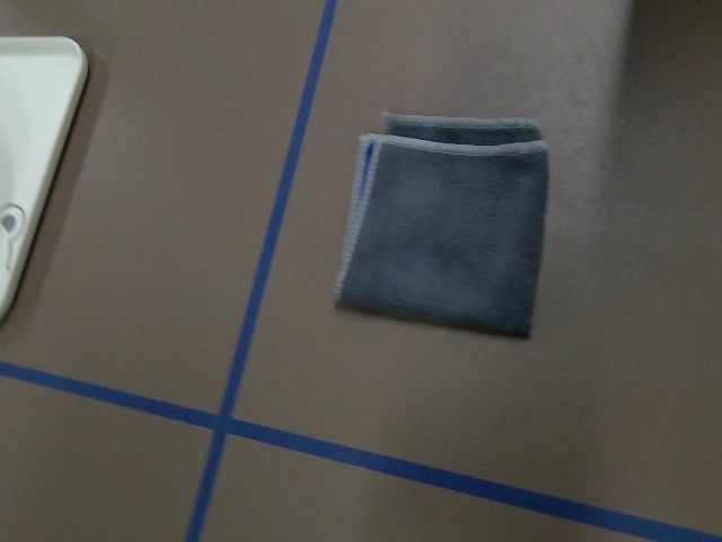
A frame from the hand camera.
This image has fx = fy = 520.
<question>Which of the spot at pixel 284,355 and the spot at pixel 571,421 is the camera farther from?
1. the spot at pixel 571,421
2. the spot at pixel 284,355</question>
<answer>2. the spot at pixel 284,355</answer>
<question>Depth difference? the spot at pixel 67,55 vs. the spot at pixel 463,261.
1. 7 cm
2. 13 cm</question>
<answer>2. 13 cm</answer>
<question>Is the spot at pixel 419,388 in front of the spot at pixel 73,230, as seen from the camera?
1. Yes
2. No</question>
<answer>1. Yes</answer>
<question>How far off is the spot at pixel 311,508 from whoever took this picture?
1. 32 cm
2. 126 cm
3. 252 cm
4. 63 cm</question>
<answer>1. 32 cm</answer>
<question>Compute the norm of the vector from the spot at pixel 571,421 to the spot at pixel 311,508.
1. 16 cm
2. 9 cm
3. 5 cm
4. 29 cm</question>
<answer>1. 16 cm</answer>
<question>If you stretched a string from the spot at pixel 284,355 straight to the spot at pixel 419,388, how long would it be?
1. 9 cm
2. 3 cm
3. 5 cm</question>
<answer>1. 9 cm</answer>
